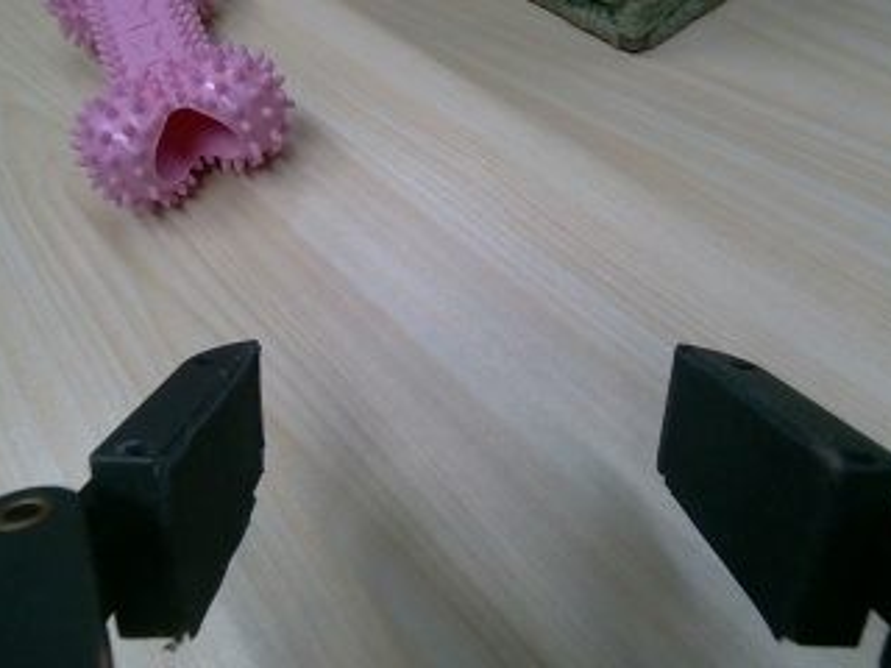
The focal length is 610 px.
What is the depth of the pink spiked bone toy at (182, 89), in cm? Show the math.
True size ≈ 5.0 cm
Opposite edges: (86, 107), (275, 73)
Size in pixels = √((275 - 86)² + (107 - 73)²) = 192 px
Depth = focal length × true size / size in pixels = 610 × 5.0 / 192 = 15.9 cm
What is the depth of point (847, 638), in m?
0.067
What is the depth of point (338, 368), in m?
0.142
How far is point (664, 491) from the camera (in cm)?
12.0
